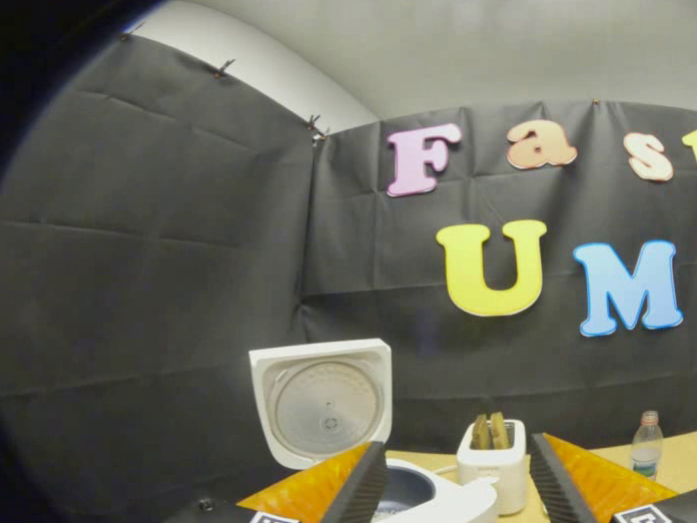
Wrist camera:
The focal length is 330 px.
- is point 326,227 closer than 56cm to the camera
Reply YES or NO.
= NO
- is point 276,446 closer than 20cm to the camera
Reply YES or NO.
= NO
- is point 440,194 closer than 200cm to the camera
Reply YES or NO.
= YES
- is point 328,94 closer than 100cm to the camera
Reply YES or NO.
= NO
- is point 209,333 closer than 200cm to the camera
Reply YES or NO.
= YES
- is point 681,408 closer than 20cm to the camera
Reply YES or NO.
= NO
